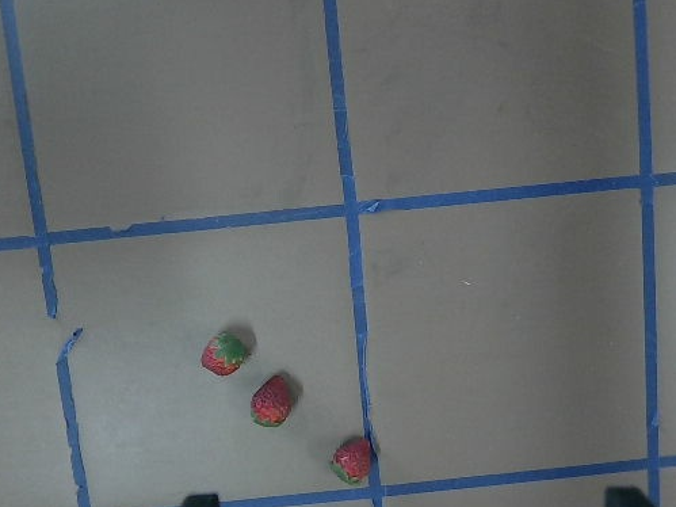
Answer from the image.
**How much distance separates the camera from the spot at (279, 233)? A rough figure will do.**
0.50 meters

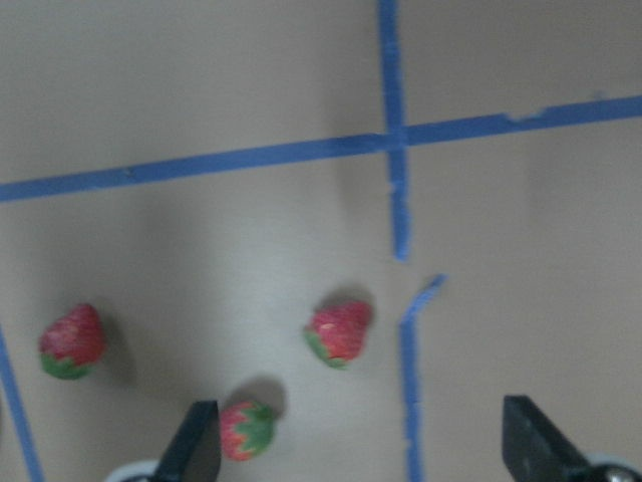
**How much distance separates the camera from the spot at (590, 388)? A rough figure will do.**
0.26 meters

